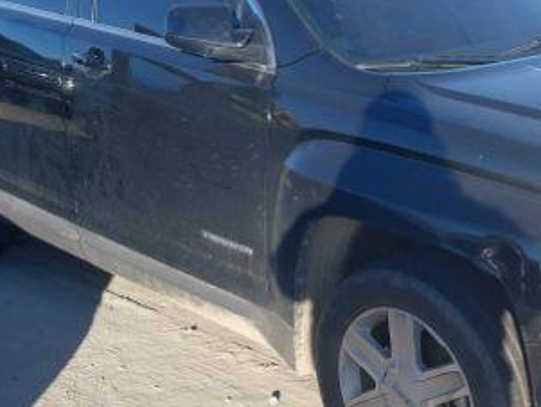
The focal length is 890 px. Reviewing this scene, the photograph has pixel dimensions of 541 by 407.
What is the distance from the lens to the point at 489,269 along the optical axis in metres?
2.39

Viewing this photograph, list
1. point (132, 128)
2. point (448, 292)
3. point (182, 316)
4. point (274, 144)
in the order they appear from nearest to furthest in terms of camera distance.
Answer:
point (448, 292)
point (274, 144)
point (132, 128)
point (182, 316)

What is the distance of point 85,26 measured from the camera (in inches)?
150

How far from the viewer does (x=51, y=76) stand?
3.96m

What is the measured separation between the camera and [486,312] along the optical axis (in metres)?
2.48

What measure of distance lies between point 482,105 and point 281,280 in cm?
94

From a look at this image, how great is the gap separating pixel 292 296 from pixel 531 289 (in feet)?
3.27

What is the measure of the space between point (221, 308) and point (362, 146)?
993mm

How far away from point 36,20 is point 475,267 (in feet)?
8.05

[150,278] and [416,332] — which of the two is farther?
[150,278]

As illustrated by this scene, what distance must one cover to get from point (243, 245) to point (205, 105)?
52cm

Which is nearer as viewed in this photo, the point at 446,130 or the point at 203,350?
the point at 446,130

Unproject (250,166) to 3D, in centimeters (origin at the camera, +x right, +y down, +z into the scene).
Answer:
(-7, -13, 312)

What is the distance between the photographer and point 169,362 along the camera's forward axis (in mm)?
4006

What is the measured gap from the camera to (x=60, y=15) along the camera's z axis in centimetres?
398

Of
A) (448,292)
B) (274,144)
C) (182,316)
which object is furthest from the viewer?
(182,316)

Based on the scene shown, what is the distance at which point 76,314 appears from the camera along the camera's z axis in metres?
4.50

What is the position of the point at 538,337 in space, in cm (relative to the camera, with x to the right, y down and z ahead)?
(72, 36, 233)

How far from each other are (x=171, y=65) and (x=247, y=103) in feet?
1.41

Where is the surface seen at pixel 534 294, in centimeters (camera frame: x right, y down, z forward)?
(70, 24, 231)

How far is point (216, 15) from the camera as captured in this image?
10.0 feet

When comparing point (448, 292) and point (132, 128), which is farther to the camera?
point (132, 128)

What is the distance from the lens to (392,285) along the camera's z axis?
2653mm
